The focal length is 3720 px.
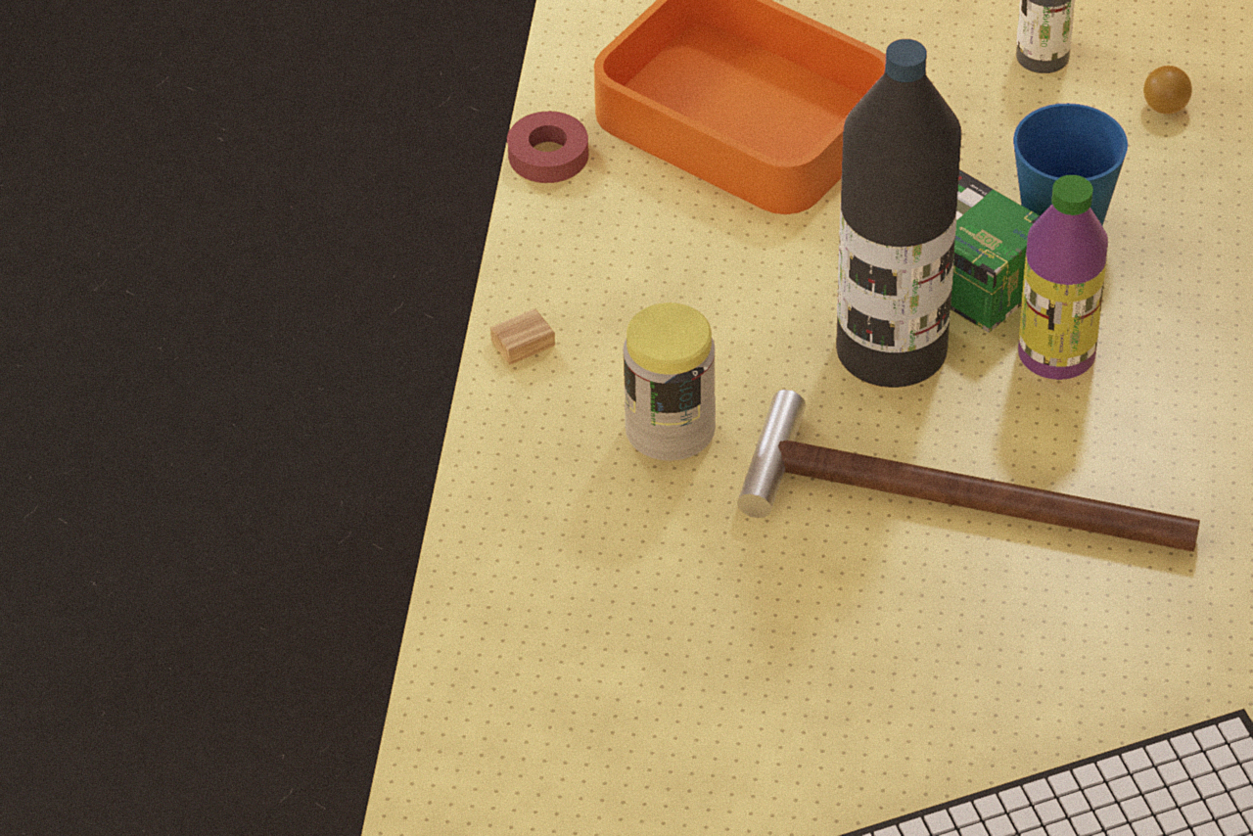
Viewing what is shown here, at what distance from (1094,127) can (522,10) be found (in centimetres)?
154.4

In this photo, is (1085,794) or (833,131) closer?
(1085,794)

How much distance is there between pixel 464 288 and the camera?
4.116 meters

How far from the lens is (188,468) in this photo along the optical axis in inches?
155.26

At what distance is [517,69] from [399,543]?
0.735 meters

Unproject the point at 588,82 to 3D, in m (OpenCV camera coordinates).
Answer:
(-0.032, -0.284, 3.145)

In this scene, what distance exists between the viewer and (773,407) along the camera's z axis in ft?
9.376

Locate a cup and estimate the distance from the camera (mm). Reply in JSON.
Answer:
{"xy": [1068, 151], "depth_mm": 3010}

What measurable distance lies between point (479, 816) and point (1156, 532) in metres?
0.555

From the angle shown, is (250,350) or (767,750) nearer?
(767,750)

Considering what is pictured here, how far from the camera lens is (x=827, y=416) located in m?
2.883

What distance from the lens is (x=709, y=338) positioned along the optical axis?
9.146 ft

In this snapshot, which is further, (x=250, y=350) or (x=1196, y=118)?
(x=250, y=350)

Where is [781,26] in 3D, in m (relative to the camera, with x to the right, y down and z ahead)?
(0.131, -0.329, 3.133)

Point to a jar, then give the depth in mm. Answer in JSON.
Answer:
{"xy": [670, 382], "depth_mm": 2783}

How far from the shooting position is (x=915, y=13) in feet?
10.489

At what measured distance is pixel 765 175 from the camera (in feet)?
9.870

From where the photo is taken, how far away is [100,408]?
4.004 meters

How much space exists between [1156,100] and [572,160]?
1.600ft
